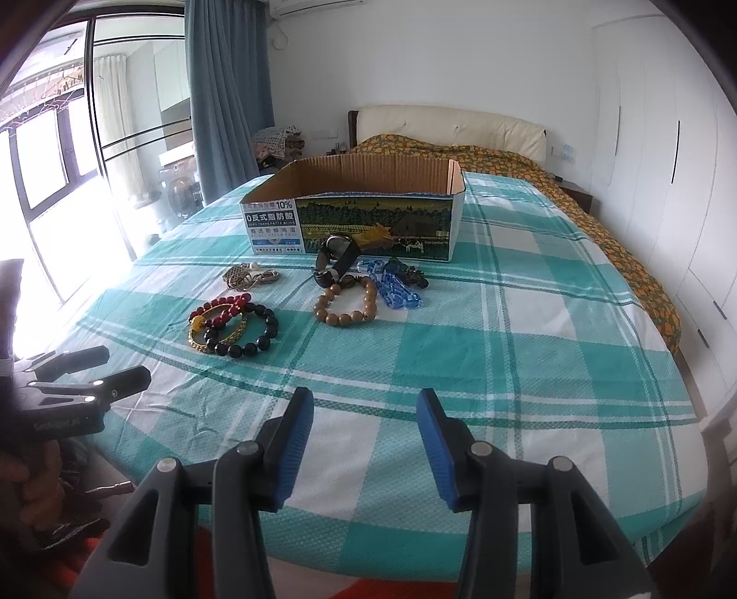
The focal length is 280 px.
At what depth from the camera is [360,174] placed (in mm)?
454

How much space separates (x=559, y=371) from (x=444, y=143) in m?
2.336

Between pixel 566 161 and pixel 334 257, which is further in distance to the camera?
pixel 566 161

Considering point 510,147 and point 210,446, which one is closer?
point 210,446

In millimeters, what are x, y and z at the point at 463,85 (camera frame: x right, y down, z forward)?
(849, -1975, 1673)

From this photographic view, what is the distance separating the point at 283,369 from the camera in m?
0.222

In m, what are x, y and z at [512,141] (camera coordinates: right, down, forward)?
(1.248, -1.486, 1.783)

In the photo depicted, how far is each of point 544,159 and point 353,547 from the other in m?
2.741

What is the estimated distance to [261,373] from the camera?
219 mm

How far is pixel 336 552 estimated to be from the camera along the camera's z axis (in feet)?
0.384

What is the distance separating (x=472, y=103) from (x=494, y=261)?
2408 mm

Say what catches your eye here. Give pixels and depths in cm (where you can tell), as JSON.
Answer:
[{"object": "orange patterned blanket", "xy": [506, 156], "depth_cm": 178.3}, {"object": "open cardboard box", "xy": [368, 221], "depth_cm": 31.2}, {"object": "tan bead bracelet", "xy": [346, 308]}, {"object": "gold bangle", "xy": [201, 346]}, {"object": "watch", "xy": [336, 257]}, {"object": "metal chain", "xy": [251, 276]}]

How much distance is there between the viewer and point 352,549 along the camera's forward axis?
0.388 feet

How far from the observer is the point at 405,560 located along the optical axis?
4.36 inches

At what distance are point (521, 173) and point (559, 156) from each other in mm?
769

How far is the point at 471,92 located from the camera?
1.701 m

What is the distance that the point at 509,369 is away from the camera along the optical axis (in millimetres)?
204

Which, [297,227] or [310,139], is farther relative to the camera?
[310,139]
